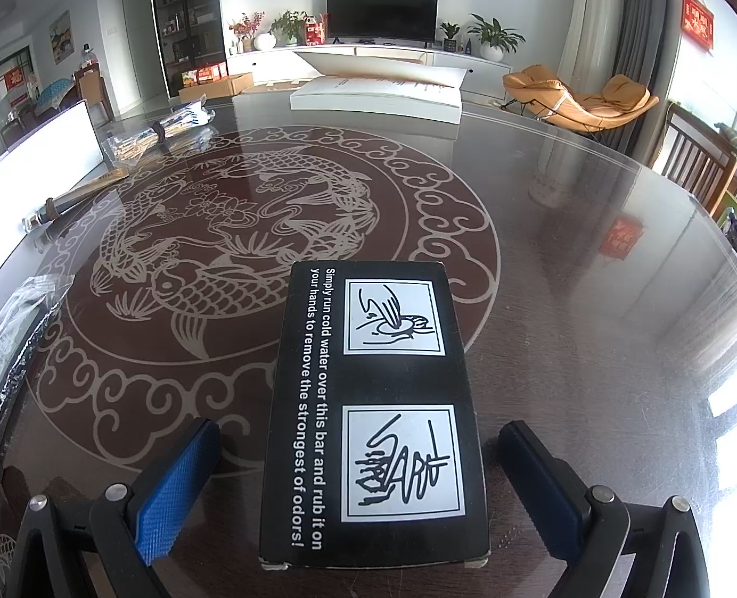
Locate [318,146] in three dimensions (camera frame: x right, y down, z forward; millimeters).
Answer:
(-44, -139, 273)

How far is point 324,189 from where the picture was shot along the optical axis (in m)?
0.220

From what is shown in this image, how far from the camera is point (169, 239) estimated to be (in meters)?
0.186

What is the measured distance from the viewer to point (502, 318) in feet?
0.491

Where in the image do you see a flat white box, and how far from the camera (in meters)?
(379, 99), 0.335 meters

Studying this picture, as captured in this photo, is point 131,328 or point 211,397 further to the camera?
point 131,328

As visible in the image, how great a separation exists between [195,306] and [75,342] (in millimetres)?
85

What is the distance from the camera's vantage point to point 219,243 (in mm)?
181

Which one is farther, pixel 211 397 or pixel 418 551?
pixel 211 397

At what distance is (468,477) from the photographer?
7.2cm

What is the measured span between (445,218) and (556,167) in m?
0.193

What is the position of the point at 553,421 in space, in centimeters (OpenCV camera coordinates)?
(7.8, 4.9, 11.5)

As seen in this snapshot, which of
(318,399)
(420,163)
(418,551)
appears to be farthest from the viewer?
(420,163)

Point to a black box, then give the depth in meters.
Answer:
(374, 415), 0.082 meters

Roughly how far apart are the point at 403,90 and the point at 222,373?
0.375 meters

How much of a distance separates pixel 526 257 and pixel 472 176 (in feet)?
0.322

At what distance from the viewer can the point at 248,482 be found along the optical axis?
9.8 centimetres

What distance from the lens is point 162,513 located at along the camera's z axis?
0.193 ft

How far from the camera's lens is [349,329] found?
0.101 m
